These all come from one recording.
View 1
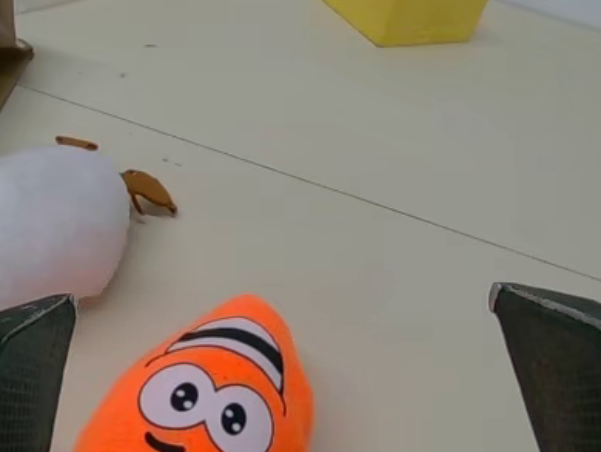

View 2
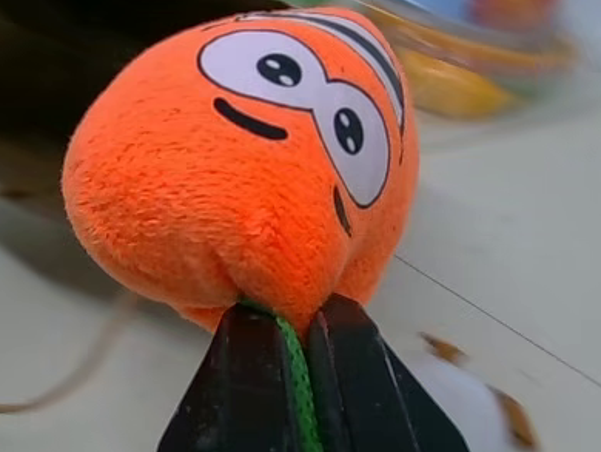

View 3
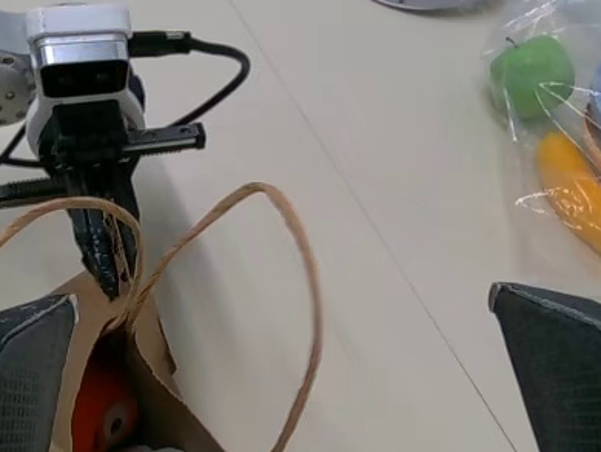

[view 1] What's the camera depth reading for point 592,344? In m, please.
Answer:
0.079 metres
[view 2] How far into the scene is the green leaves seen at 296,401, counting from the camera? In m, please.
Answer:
0.074 metres
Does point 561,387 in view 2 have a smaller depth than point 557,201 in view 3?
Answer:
yes
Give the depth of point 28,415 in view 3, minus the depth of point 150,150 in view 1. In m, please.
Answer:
-0.229 metres
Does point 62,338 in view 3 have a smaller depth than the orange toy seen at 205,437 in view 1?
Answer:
yes
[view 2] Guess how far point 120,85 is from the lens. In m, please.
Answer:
0.104 metres
